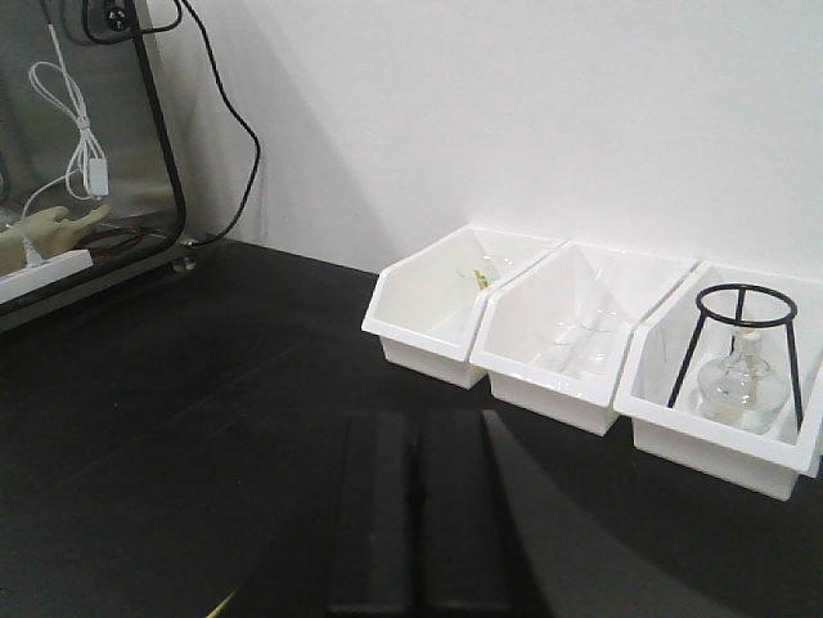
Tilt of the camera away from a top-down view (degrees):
64°
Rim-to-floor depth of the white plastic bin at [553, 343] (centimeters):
10.0 centimeters
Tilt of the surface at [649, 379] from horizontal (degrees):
82°
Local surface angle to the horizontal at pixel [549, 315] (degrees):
86°
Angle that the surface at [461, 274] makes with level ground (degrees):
80°
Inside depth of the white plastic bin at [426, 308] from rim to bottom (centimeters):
9.6 centimeters
